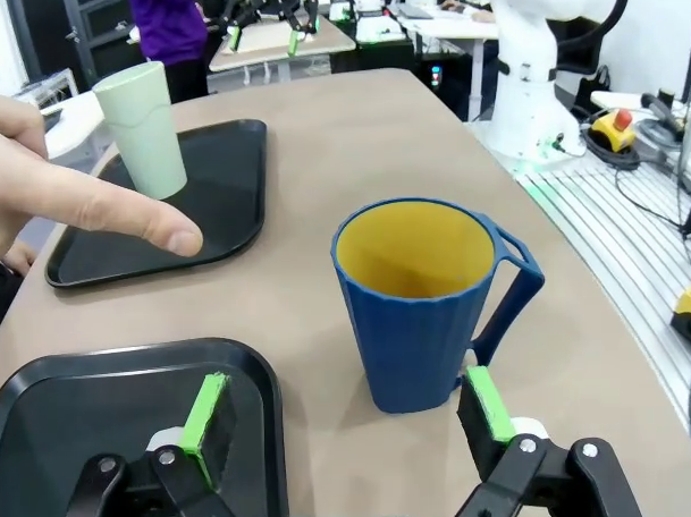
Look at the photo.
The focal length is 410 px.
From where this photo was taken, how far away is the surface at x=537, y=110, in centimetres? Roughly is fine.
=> 67
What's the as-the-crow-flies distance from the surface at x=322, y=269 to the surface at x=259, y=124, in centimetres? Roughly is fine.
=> 33
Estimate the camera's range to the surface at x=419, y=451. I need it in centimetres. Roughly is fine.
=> 22
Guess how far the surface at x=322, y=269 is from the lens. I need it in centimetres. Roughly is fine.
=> 35
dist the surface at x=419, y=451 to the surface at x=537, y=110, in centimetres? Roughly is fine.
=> 67
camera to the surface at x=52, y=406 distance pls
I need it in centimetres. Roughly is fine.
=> 25
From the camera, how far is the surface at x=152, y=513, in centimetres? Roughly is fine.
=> 8
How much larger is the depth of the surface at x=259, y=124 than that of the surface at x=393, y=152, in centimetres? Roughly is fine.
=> 8
